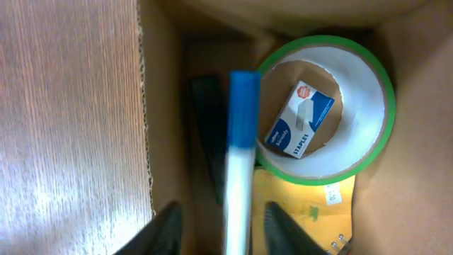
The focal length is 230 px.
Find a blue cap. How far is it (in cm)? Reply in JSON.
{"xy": [244, 80], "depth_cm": 10.2}
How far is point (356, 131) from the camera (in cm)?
15.8
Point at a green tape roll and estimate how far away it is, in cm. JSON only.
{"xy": [326, 42], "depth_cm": 12.9}
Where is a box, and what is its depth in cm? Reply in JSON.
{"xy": [308, 105], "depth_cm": 16.9}
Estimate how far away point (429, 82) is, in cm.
11.2
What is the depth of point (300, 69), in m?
0.173
